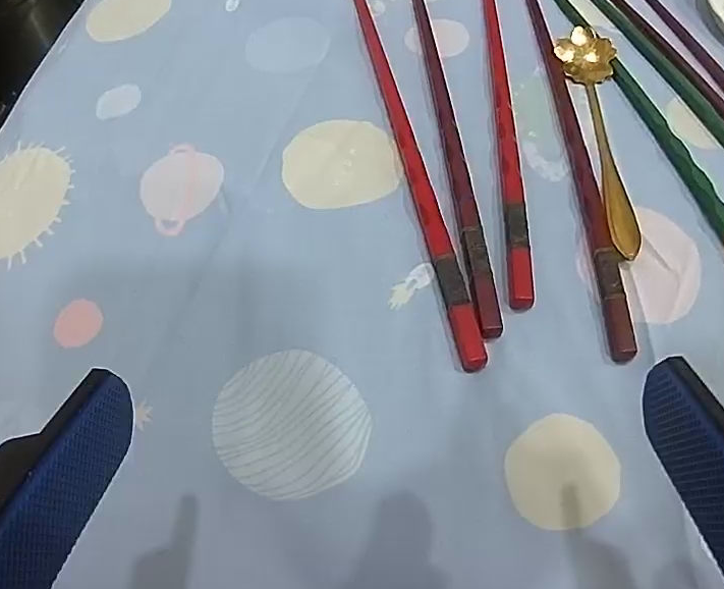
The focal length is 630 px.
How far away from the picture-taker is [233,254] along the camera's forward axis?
21.5 cm

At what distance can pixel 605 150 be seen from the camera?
227 millimetres

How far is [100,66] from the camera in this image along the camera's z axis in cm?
28.2

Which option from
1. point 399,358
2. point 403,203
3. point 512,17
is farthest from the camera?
point 512,17

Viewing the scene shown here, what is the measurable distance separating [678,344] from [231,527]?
14.6 cm

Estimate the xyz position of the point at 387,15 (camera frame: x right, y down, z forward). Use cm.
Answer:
(1.2, -13.4, 28.2)

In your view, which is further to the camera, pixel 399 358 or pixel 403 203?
pixel 403 203

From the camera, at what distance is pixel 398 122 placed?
0.782ft

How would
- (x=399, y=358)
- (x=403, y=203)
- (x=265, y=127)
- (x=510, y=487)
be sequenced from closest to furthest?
(x=510, y=487) → (x=399, y=358) → (x=403, y=203) → (x=265, y=127)

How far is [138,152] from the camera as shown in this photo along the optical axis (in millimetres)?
246

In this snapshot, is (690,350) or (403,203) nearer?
(690,350)

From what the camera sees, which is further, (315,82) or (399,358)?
(315,82)

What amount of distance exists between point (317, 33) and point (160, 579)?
240 mm

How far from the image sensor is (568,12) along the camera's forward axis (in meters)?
0.273

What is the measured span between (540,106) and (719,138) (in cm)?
7.9

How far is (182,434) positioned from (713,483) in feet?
0.482

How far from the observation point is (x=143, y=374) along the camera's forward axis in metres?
0.195

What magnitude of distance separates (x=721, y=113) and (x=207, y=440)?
238 millimetres

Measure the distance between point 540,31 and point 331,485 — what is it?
0.218 m

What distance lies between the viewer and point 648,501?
16.0 cm

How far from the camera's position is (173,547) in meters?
0.165

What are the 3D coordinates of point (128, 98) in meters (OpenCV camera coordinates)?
(-0.110, -0.088, 0.267)

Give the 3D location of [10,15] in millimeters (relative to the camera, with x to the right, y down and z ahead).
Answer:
(-362, -265, 516)
